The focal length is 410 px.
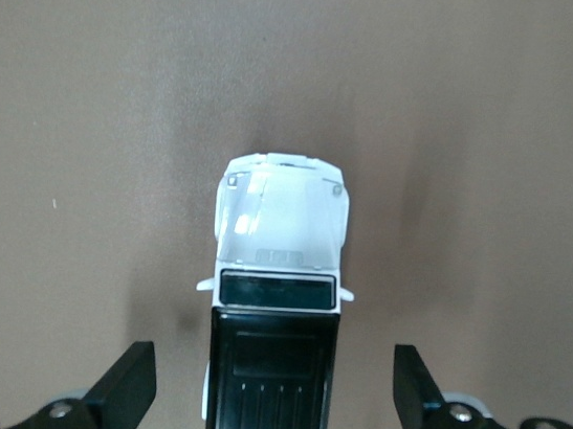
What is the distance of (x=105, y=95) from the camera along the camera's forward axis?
0.172 meters

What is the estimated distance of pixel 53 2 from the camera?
165 millimetres

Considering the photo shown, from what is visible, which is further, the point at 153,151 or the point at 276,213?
the point at 153,151

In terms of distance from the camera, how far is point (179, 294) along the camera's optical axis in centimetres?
18.7

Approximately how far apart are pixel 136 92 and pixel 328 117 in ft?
0.268

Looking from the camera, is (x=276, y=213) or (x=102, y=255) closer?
(x=276, y=213)

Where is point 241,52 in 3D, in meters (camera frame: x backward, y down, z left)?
(-0.170, -0.068, 0.019)

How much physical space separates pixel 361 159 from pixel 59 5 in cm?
14.0

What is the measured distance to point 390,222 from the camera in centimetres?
18.3

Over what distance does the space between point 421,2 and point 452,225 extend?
3.90 inches

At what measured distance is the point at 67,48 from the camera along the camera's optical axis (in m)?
0.168

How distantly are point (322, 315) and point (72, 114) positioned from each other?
5.19 inches

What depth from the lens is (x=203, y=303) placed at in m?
0.188

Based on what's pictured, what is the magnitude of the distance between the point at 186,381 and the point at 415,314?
0.369 ft

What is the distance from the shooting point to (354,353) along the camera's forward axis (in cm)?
19.4

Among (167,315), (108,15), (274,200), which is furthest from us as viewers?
(167,315)

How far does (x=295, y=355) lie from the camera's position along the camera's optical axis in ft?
0.454

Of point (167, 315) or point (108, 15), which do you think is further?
point (167, 315)

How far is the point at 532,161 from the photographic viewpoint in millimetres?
180

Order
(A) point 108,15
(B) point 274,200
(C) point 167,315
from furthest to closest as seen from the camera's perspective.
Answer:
1. (C) point 167,315
2. (A) point 108,15
3. (B) point 274,200

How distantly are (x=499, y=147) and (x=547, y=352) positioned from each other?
0.107 meters

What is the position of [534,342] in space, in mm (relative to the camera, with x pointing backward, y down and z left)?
(-195, 64, -123)

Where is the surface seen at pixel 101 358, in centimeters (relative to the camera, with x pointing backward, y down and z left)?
(-19.1, 6.6, 8.5)
